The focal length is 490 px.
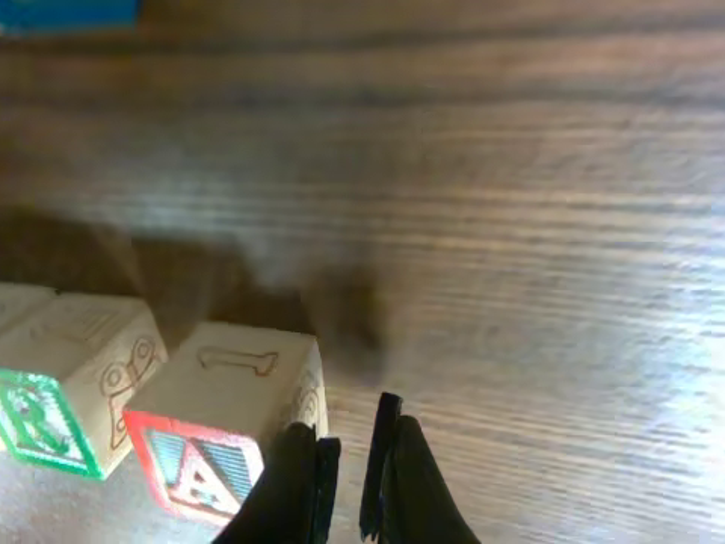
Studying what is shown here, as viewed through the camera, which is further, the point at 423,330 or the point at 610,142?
the point at 423,330

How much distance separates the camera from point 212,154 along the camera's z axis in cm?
9.4

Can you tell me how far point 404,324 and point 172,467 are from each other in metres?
0.053

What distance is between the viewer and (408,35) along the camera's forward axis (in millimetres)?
75

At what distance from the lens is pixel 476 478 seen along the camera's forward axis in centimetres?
11.6

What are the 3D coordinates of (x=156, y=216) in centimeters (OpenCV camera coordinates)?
(-4.6, -1.2, 10.5)

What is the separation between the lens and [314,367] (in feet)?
0.351

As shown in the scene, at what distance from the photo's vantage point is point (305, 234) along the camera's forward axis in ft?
0.318

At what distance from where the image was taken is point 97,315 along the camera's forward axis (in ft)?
0.373

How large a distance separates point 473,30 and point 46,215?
105mm

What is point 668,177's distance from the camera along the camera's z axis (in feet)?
0.249

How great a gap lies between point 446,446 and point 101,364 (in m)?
0.078

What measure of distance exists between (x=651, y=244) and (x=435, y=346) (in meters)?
0.042

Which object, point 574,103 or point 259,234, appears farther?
point 259,234

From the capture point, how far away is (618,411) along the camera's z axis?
0.097 meters

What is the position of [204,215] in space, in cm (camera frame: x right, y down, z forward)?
(-3.3, -1.2, 10.1)

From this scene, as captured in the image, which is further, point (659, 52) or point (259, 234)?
point (259, 234)
